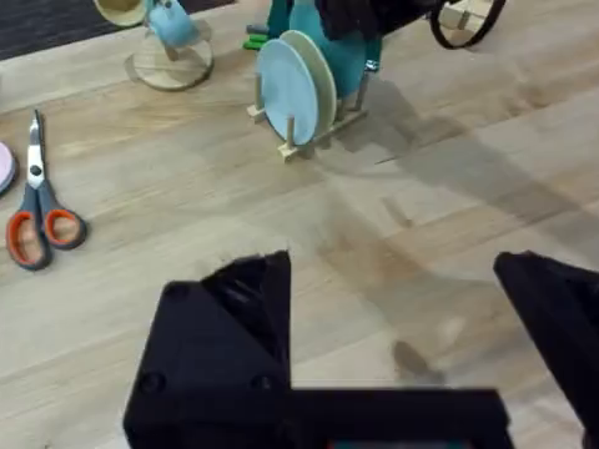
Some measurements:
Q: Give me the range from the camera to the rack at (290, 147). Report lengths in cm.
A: About 52 cm
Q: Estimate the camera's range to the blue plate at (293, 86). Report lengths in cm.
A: About 47 cm
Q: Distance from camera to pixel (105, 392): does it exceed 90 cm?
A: No
